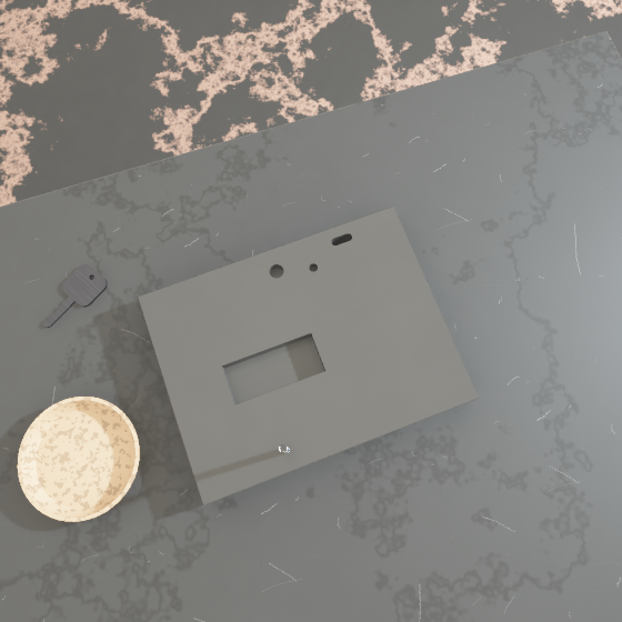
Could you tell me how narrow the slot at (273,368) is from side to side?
Around 29 millimeters.
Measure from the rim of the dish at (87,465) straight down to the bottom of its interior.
Around 10 millimeters.
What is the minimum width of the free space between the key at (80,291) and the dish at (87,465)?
Around 60 millimeters.
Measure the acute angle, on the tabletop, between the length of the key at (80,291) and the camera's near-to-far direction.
Around 41 deg.
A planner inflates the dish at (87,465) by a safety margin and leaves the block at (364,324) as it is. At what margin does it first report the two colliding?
Around 30 millimeters.
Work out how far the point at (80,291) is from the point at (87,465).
Around 127 millimeters.
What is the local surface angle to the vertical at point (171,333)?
Around 90 deg.
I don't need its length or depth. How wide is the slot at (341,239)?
Around 6 millimeters.
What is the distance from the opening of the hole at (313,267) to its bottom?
Around 7 millimeters.
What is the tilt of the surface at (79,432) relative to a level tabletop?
Around 0 deg.
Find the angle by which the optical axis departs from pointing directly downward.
Around 14 deg.
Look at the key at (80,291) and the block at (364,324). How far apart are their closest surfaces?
Around 33 millimeters.
